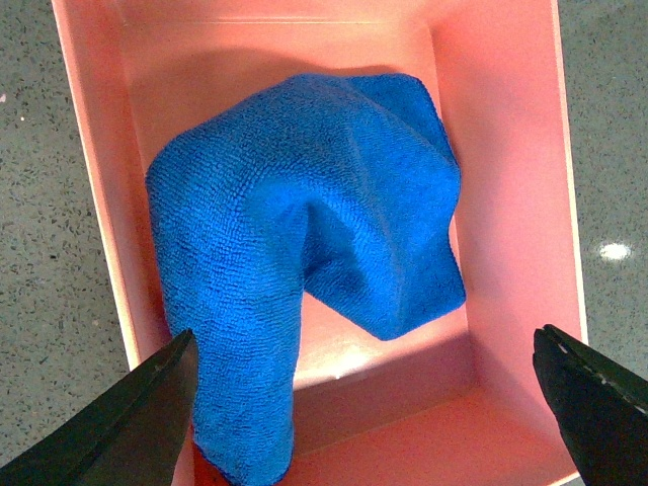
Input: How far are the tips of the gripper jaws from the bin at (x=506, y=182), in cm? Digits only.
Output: 19.5
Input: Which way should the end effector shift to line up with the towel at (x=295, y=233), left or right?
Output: left
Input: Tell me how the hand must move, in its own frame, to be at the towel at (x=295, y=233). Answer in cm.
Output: left by 2.3; down by 2.3; forward by 9.9
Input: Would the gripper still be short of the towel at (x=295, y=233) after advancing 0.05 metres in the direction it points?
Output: yes
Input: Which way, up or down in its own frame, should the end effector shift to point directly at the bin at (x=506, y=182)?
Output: down
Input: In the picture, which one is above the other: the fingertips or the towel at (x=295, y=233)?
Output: the towel at (x=295, y=233)
